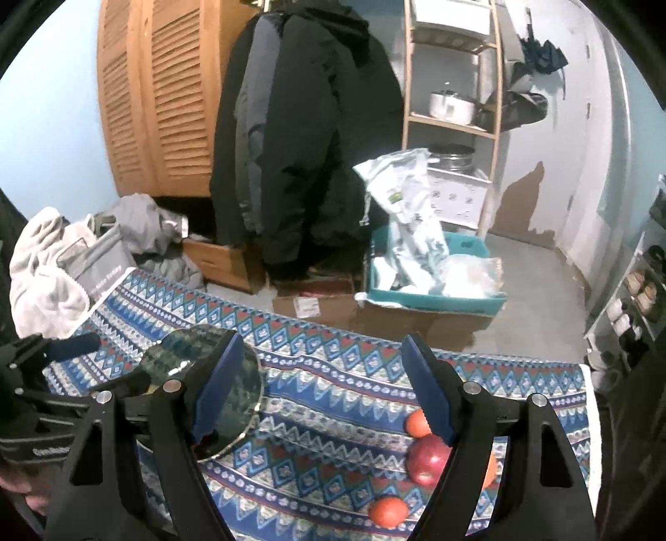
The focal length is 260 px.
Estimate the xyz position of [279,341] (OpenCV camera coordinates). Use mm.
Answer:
(-74, 126, 429)

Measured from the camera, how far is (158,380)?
0.360 meters

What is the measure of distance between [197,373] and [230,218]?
691mm

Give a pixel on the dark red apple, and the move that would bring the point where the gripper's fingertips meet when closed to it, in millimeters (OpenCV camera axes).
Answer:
[428,457], offset (124, 186, 94)

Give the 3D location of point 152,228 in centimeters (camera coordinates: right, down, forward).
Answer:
(-60.9, -14.8, 77.4)

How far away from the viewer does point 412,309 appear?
55.9cm

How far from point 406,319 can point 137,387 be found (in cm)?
57.2

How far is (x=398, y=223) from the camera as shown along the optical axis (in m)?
0.569

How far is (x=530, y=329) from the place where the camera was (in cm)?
84.1

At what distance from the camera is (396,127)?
2.257 feet

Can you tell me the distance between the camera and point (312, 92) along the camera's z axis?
0.487 meters

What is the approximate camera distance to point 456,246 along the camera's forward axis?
0.716 meters

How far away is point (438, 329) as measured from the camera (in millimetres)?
595

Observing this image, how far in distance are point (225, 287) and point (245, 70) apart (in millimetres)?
861

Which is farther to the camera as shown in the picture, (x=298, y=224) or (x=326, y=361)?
(x=298, y=224)

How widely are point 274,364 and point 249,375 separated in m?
0.054

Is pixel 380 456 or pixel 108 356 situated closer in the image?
pixel 380 456

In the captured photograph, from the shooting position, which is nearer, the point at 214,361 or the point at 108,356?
the point at 214,361
